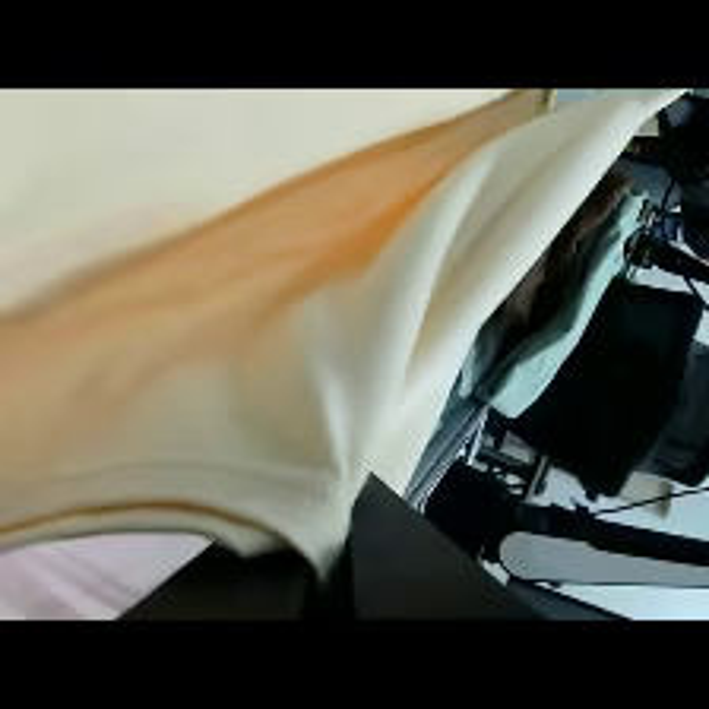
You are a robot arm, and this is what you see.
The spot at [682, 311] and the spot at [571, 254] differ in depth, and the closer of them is the spot at [571, 254].
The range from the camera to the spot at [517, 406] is 1029 mm.
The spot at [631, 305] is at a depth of 1676 mm.
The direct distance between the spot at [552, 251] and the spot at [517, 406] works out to 227 mm.
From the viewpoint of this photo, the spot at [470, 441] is 962 mm away.
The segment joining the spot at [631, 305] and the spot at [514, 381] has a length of 843 mm.
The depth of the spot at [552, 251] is 908 mm.
